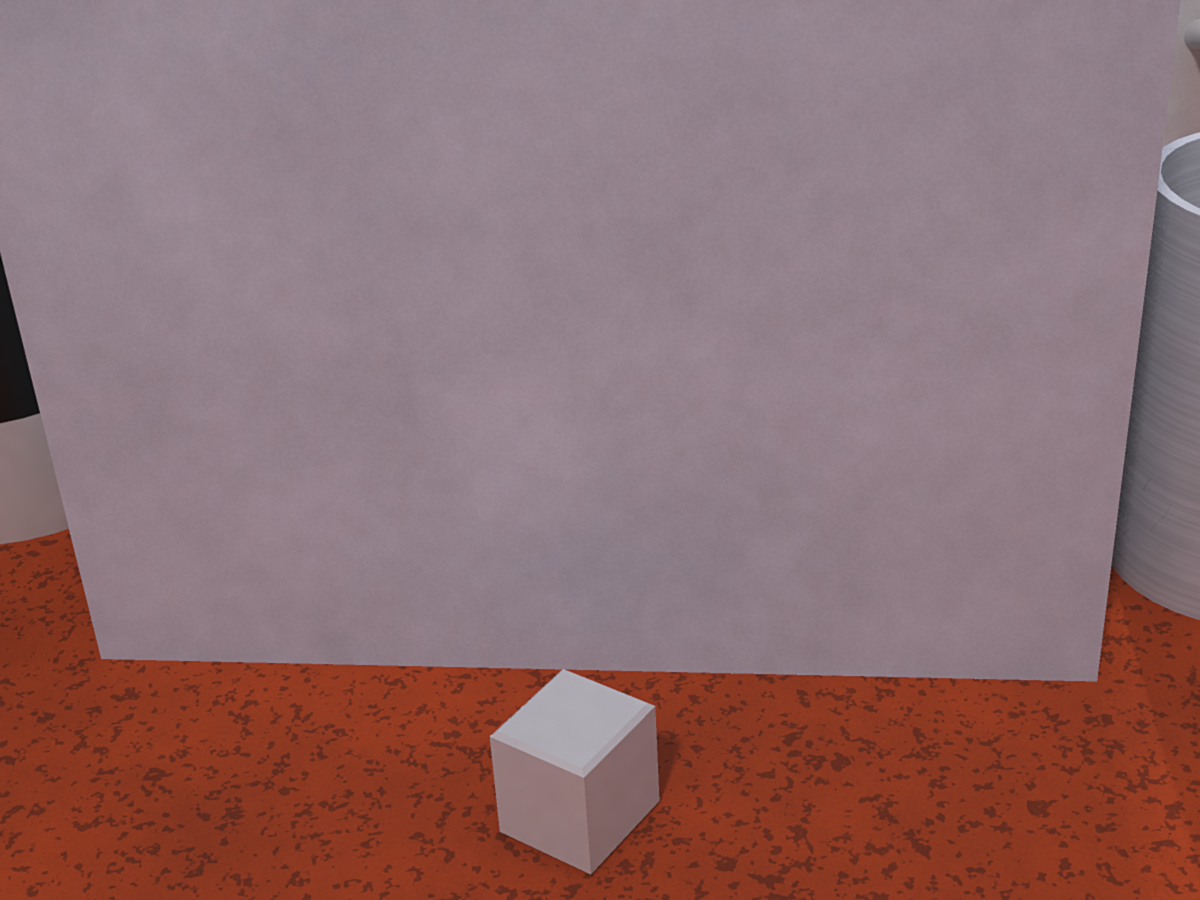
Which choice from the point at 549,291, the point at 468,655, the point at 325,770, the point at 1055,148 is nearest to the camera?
the point at 1055,148

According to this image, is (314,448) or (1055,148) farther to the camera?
(314,448)

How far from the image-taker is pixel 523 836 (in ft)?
1.33

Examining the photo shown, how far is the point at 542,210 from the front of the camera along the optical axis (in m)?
0.39

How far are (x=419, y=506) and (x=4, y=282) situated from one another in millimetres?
141

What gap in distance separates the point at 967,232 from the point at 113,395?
20.6 cm

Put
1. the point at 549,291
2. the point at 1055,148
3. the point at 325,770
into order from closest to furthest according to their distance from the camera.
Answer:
the point at 1055,148 < the point at 549,291 < the point at 325,770

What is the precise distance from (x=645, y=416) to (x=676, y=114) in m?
0.07

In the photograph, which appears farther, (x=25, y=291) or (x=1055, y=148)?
(x=25, y=291)

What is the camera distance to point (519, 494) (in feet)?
1.43

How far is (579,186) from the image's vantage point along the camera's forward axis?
1.280 feet

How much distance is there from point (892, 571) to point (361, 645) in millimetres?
139

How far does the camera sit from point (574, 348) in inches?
16.21

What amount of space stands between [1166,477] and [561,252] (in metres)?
0.17

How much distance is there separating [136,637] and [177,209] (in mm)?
127

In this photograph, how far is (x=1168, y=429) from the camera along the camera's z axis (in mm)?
449

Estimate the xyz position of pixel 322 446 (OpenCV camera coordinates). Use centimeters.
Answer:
(-6.8, -0.1, 43.3)

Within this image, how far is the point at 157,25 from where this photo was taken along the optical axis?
1.248 feet

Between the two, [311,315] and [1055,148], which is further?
[311,315]

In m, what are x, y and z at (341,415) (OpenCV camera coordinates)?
(-0.062, -0.008, 0.428)

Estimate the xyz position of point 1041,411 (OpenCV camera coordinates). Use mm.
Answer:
(101, -9, 408)

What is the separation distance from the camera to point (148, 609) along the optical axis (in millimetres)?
465

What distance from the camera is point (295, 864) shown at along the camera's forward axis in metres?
0.41
